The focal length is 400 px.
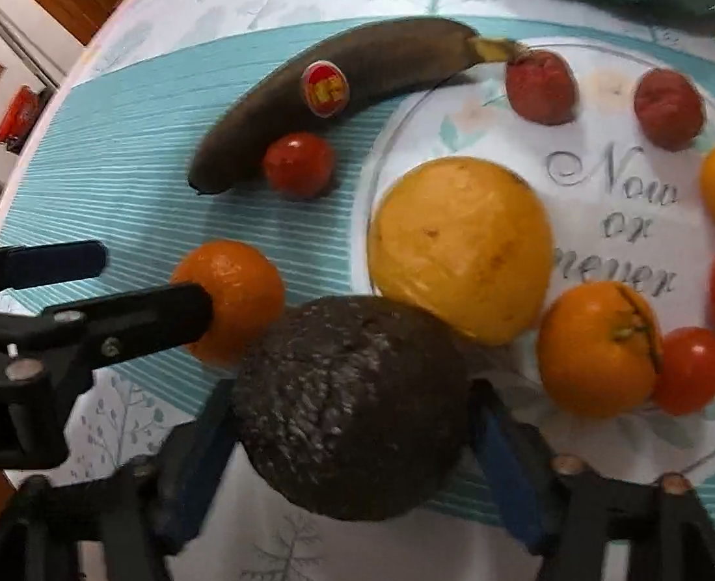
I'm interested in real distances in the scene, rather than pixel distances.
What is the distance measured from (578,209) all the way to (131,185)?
0.240 metres

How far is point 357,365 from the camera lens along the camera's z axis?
0.083m

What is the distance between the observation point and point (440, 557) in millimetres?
110

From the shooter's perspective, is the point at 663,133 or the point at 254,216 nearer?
the point at 663,133

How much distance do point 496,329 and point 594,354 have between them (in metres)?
0.027

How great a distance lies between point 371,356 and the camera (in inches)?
3.33

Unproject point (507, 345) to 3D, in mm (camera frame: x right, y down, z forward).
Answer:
(50, 18, 124)

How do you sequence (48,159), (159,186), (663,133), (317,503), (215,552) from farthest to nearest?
1. (48,159)
2. (159,186)
3. (215,552)
4. (663,133)
5. (317,503)

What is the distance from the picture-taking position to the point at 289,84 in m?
0.148

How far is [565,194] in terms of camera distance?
13.2 centimetres

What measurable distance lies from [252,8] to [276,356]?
27.5cm

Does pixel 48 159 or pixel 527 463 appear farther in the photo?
pixel 48 159

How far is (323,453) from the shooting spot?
8.0 cm

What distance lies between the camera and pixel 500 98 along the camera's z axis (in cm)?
15.1

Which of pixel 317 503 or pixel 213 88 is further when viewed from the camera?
pixel 213 88

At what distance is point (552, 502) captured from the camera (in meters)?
0.065

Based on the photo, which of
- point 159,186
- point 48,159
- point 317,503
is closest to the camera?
point 317,503

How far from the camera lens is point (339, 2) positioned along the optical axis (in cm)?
20.5

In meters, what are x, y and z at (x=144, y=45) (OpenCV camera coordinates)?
(-0.200, -0.228, 0.281)

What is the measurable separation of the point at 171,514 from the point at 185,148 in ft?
0.652

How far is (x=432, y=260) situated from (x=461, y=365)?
2.7 cm

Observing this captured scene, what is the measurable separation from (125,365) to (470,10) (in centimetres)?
26.1

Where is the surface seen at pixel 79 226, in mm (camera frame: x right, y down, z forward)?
(-191, -43, 222)
